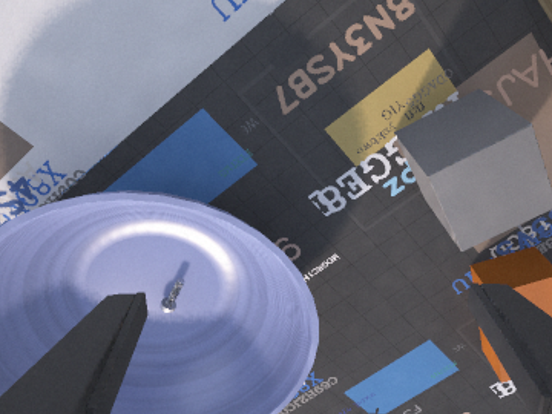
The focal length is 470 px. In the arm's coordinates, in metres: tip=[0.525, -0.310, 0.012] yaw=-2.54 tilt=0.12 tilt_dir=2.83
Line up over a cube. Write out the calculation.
Cube: at (477, 167)
Going straight down, the gripper lands at: (280, 157)
Gap right in the image: about 0.070 m
Gap up in the image: about 0.012 m (as if seen from straight overhead; perspective puts the point's pixel below the landing spot)
Image right, in the arm's axes = (cos(yaw), sin(yaw)) = (cos(-2.54), sin(-2.54)) = (-0.824, -0.566)
Image up, in the arm's axes = (-sin(yaw), cos(yaw)) = (0.566, -0.824)
Move = gap right * image right + gap up * image up = 0.070 * (-0.824, -0.566) + 0.012 * (0.566, -0.824) = (-0.051, -0.050) m
Target = tip + move = (0.525, -0.310) + (-0.051, -0.050) = (0.474, -0.360) m
Length of the move = sqrt((-0.051)^2 + (-0.050)^2) = 0.071 m
Lined up to begin with (within 0.02 m)? 0.071 >= 0.02, so no
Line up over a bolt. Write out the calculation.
Bolt: at (169, 301)
Going straight down, the gripper lands at: (280, 157)
Gap right in the image: about -0.056 m
Gap up in the image: about -0.069 m
Image right, in the arm's axes = (cos(yaw), sin(yaw)) = (cos(-2.54), sin(-2.54)) = (-0.824, -0.566)
Image up, in the arm's axes = (-sin(yaw), cos(yaw)) = (0.566, -0.824)
Move = gap right * image right + gap up * image up = -0.056 * (-0.824, -0.566) + (-0.069) * (0.566, -0.824) = (0.007, 0.089) m
Target = tip + move = (0.525, -0.310) + (0.007, 0.089) = (0.532, -0.221) m
Length of the move = sqrt(0.007^2 + 0.089^2) = 0.089 m
Lined up to begin with (within 0.02 m)? 0.089 >= 0.02, so no
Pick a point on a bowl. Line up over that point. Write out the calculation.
Bowl: at (181, 354)
Going straight down, the gripper lands at: (280, 157)
Gap right in the image: about -0.054 m
Gap up in the image: about -0.109 m
Image right, in the arm's axes = (cos(yaw), sin(yaw)) = (cos(-2.54), sin(-2.54)) = (-0.824, -0.566)
Image up, in the arm's axes = (-sin(yaw), cos(yaw)) = (0.566, -0.824)
Move = gap right * image right + gap up * image up = -0.054 * (-0.824, -0.566) + (-0.109) * (0.566, -0.824) = (-0.017, 0.120) m
Target = tip + move = (0.525, -0.310) + (-0.017, 0.120) = (0.508, -0.190) m
Length of the move = sqrt((-0.017)^2 + 0.120^2) = 0.121 m
Lined up to begin with (within 0.02 m)? 0.121 >= 0.02, so no
